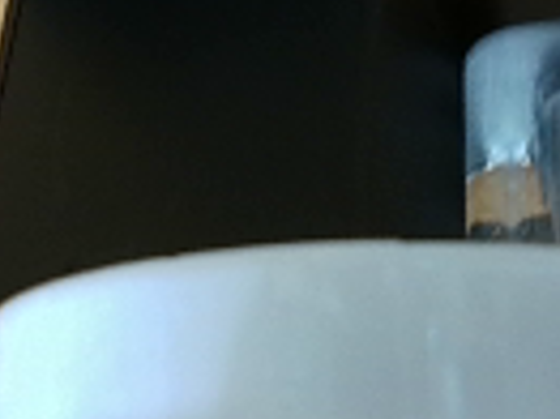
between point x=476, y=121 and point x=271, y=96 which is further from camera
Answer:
point x=476, y=121
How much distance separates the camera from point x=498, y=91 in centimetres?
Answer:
roughly 40.8 centimeters
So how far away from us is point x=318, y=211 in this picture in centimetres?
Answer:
roughly 31.7 centimeters
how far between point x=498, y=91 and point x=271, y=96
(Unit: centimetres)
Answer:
roughly 9.9 centimeters
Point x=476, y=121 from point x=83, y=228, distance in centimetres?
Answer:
roughly 13.6 centimeters
